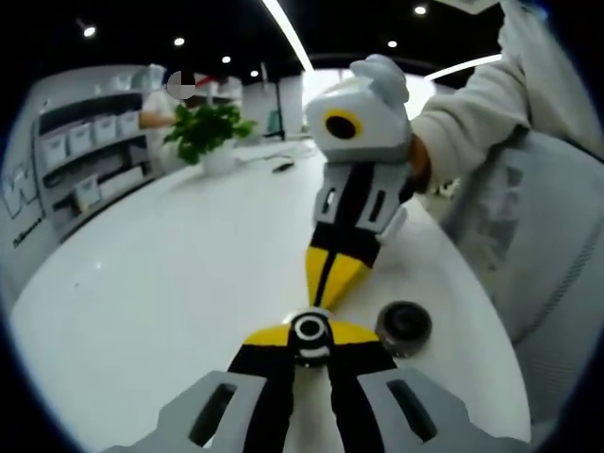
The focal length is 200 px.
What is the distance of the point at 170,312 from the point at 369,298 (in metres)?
0.189

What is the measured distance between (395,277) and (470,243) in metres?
0.148

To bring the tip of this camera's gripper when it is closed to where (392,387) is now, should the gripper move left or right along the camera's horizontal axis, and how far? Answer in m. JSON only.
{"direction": "right", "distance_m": 0.025}

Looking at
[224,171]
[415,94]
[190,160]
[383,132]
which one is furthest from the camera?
[415,94]

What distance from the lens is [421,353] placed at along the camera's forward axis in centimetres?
10.7

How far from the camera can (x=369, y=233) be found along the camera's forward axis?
138mm

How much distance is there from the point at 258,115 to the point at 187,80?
2113 millimetres

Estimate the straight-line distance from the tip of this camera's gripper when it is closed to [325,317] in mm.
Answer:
18

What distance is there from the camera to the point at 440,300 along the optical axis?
14.5 cm

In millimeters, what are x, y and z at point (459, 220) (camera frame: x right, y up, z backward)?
(228, 16, -237)

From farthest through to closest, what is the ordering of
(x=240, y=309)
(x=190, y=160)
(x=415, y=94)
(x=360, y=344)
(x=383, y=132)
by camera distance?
(x=415, y=94), (x=190, y=160), (x=240, y=309), (x=383, y=132), (x=360, y=344)

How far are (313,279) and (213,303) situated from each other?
99 millimetres

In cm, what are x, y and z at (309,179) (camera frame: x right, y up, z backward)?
(0.6, 13.0, -49.6)

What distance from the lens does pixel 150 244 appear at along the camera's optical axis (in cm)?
27.1

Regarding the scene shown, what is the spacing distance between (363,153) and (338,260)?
0.083 metres

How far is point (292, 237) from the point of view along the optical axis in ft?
0.851

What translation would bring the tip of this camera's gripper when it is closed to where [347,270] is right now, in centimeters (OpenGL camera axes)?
(2.5, 3.1, -2.0)

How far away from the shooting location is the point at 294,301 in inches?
6.56

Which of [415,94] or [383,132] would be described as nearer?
[383,132]

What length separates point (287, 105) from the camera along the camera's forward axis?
4349 mm

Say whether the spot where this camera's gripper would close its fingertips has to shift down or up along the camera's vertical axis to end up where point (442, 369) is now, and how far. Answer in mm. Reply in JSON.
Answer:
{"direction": "down", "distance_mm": 38}

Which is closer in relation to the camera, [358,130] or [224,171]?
[358,130]

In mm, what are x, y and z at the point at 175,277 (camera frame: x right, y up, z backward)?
(-156, -55, -197)

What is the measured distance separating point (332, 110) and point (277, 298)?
0.505 feet

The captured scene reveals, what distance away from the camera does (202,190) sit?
1.734ft

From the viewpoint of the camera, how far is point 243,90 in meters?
4.069

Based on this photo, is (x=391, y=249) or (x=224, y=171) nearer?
(x=391, y=249)
